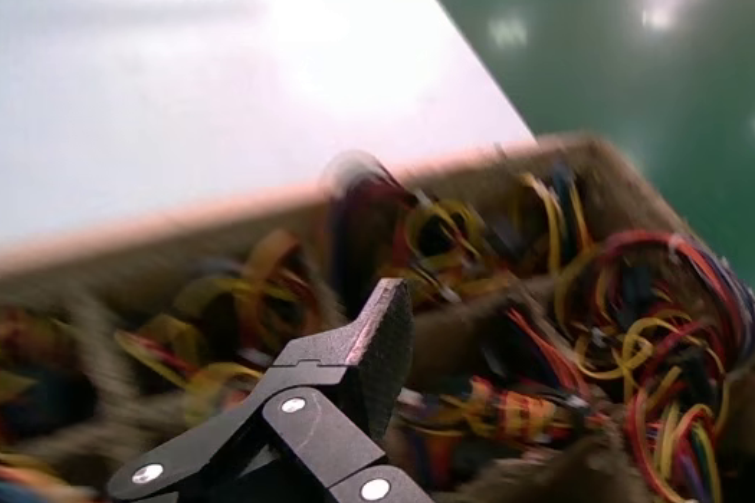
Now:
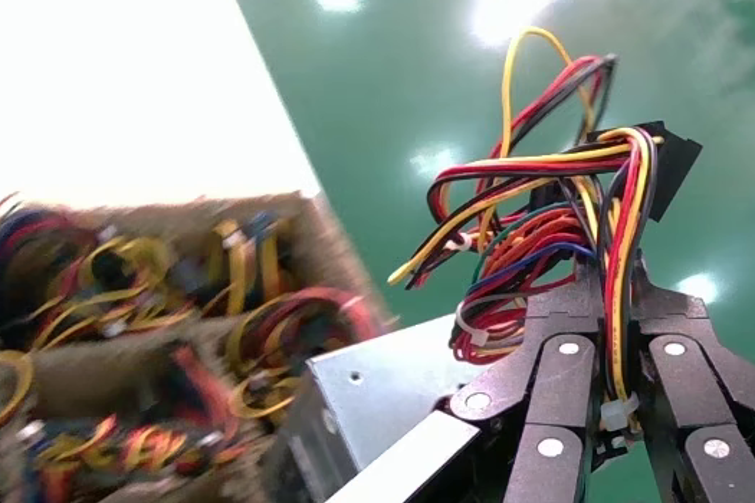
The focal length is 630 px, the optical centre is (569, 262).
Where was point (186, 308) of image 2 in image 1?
[502, 269]
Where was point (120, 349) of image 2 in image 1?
[460, 313]
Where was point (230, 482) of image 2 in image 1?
[596, 455]
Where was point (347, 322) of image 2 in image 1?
[679, 262]
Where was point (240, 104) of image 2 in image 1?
[470, 103]
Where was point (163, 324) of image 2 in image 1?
[486, 287]
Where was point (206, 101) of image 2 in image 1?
[440, 106]
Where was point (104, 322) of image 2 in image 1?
[436, 288]
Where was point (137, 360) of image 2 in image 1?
[477, 323]
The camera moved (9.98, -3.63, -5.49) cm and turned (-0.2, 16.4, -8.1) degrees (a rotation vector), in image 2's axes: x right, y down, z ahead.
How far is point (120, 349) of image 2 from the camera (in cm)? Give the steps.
Match in image 1: (460, 313)
Lens distortion: small
With the camera's turn undone = (460, 313) rotated by (0.2, -16.4, 8.1) degrees = (253, 285)
Shift in x = 253 - 120 = 133 px
Pixels from centre = 253 - 569 = -316 px
Depth = (focal length * move right - pixels from centre * move ahead) / shift = (630 * 9.98 - (-316) * (-5.49)) / 133 = (6287.4 - 1734.84) / 133 = 4552.56 / 133 = 34.2 cm
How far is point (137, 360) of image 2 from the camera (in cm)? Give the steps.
Match in image 1: (477, 323)
Lens distortion: small
With the camera's turn undone = (477, 323) rotated by (0.2, -16.4, 8.1) degrees = (271, 298)
Shift in x = 271 - 137 = 134 px
Pixels from centre = 271 - 569 = -298 px
Depth = (focal length * move right - pixels from centre * move ahead) / shift = (630 * 9.98 - (-298) * (-5.49)) / 134 = (6287.4 - 1636.02) / 134 = 4651.38 / 134 = 34.7 cm
